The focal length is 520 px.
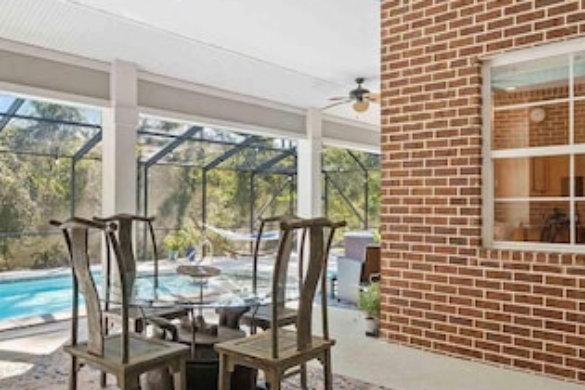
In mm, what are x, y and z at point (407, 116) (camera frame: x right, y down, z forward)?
(922, -650, 4405)

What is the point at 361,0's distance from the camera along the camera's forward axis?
4.61 m

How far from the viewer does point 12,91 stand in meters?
4.97

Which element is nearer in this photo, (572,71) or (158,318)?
(158,318)

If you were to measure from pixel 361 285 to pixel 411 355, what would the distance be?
1.97m

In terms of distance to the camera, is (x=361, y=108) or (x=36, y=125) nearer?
(x=361, y=108)

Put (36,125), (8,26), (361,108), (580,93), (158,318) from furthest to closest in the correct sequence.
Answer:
1. (36,125)
2. (361,108)
3. (8,26)
4. (580,93)
5. (158,318)

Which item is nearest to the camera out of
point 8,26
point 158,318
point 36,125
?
point 158,318

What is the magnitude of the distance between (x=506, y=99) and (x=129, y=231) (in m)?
2.94

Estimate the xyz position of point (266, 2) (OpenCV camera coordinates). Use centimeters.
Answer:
(-26, -170, 460)

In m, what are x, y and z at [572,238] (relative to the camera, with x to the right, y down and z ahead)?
(1.90, 0.30, 3.77)

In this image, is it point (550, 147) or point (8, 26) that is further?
point (8, 26)

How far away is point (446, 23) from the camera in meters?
4.21

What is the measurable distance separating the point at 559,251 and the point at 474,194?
68 cm

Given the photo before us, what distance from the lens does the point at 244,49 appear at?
594 cm

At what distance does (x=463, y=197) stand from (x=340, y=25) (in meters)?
2.23

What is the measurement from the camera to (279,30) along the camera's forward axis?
17.6ft

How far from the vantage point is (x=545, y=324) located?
3.72m

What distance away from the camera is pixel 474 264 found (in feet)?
13.2

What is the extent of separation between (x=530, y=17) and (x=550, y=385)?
8.20ft

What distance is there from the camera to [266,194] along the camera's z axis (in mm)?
11464

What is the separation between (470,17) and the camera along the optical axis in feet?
13.4

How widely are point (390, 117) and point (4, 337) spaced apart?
3.94 metres
